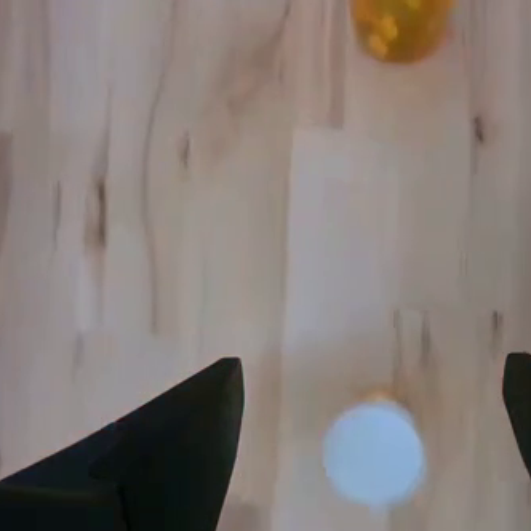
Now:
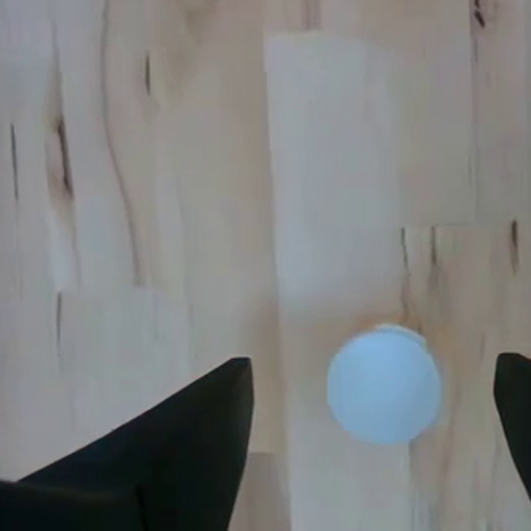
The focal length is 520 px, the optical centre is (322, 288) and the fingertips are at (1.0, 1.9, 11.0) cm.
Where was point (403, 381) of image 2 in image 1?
[390, 447]
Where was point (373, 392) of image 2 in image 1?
[364, 460]
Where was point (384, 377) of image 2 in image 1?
[375, 448]
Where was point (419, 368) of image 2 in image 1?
[405, 439]
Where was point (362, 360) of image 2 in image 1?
[357, 430]
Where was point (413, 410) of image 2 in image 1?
[397, 471]
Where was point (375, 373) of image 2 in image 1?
[365, 439]
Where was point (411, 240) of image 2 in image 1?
[405, 320]
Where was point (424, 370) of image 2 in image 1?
[409, 441]
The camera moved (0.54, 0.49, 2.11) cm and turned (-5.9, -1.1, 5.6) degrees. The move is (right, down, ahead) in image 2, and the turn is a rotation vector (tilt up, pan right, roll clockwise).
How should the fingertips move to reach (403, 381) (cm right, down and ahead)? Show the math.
Same point in image 1: (390, 447)
Lens distortion: small
Corrected for the turn = (390, 447) rotated by (5.9, 1.1, -5.6) degrees = (411, 383)
Disparity in x = 411 - 403 = 8 px, too small to triangulate
Depth ≈ 12.2 cm
Right of the camera = (x - centre x) · depth / focal length = (403 - 322) · 12.2 / 520 = 1.9 cm
Down from the camera = (y - centre y) · depth / focal length = (381 - 288) · 12.2 / 520 = 2.2 cm
From the fingertips = (right, down, depth) - fingertips = (1.9, 2.2, 12.2) - (1.0, 1.9, 11.0) = (0.9, 0.3, 1.2) cm
Would the fingertips close on that exact spot? maybe
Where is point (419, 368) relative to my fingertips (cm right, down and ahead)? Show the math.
Same point in image 1: (405, 439)
Lens distortion: small
Corrected for the turn = (405, 439) rotated by (5.9, 1.1, -5.6) degrees = (425, 374)
Disparity in x = 425 - 419 = 6 px, too small to triangulate
Depth ≈ 12.1 cm
Right of the camera = (x - centre x) · depth / focal length = (419 - 322) · 12.1 / 520 = 2.3 cm
Down from the camera = (y - centre y) · depth / focal length = (368 - 288) · 12.1 / 520 = 1.9 cm
From the fingertips = (right, down, depth) - fingertips = (2.3, 1.9, 12.1) - (1.0, 1.9, 11.0) = (1.3, 0.0, 1.1) cm
Would the fingertips close on that exact spot? maybe
